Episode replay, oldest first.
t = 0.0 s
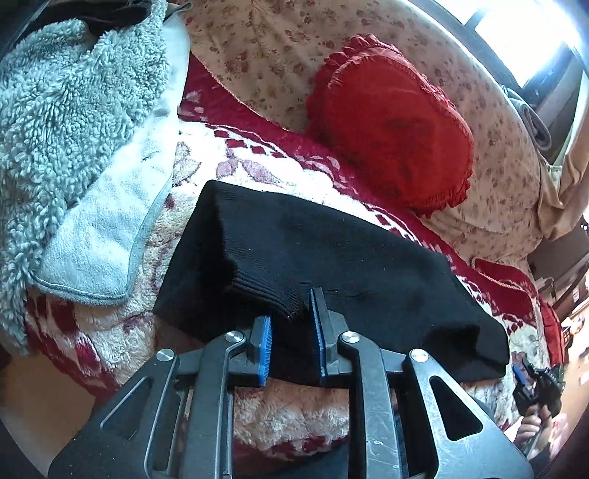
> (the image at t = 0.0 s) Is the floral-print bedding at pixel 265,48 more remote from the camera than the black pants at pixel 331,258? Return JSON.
{"answer": true}
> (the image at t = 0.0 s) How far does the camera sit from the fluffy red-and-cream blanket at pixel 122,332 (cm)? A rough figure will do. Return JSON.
{"answer_cm": 12}
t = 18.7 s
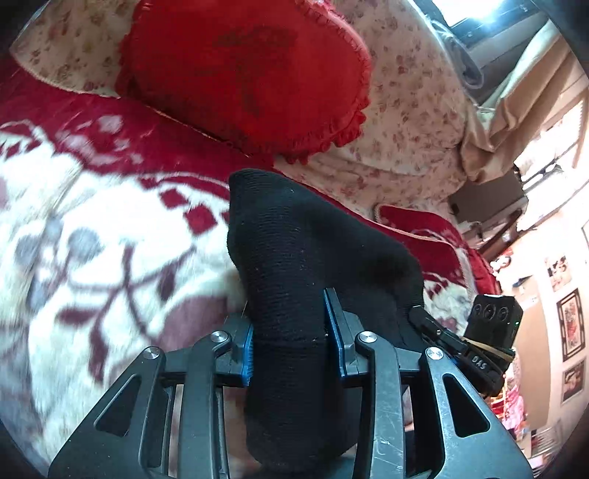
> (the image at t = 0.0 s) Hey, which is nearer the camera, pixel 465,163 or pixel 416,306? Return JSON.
{"answer": "pixel 416,306"}
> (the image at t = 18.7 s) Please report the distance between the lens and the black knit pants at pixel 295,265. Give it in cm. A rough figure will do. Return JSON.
{"answer_cm": 10}
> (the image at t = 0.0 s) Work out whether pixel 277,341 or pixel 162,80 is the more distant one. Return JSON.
{"answer": "pixel 162,80"}
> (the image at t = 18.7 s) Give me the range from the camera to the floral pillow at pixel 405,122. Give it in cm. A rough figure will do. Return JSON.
{"answer_cm": 52}
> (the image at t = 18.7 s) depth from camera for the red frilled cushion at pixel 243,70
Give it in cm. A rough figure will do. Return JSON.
{"answer_cm": 22}
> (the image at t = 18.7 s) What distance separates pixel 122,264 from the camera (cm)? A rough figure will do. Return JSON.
{"answer_cm": 12}
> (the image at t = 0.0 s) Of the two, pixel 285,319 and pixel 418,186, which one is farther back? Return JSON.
{"answer": "pixel 418,186"}
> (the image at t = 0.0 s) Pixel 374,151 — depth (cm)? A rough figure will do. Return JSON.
{"answer_cm": 39}
